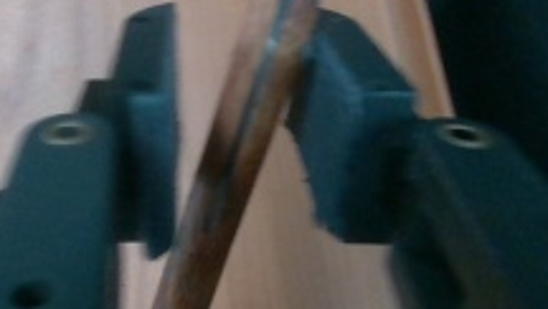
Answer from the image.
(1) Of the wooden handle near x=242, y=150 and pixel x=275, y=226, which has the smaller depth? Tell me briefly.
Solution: The wooden handle near x=242, y=150 is the nearer one.
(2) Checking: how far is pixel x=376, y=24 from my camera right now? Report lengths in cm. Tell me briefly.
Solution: 19.3 cm or so.
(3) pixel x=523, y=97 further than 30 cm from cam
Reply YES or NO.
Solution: NO.
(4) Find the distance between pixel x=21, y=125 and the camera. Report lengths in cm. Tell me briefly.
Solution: I'd say 17.8 cm.
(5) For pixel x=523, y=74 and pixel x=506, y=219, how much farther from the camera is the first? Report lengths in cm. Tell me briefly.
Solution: 13.9 cm farther.
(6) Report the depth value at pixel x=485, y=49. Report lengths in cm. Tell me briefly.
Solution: Somewhere near 20.7 cm.
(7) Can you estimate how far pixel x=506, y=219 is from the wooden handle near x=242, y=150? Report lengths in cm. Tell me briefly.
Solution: The distance is about 3.9 cm.
